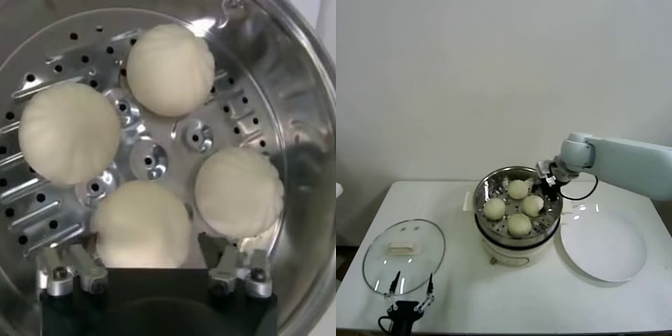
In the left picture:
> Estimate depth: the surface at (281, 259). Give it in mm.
269
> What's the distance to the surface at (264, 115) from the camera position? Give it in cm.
30.6
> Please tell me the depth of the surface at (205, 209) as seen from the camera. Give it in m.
0.260
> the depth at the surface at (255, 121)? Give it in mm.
305
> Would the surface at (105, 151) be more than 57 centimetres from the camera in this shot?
No
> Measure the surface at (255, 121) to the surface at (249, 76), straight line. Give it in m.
0.045
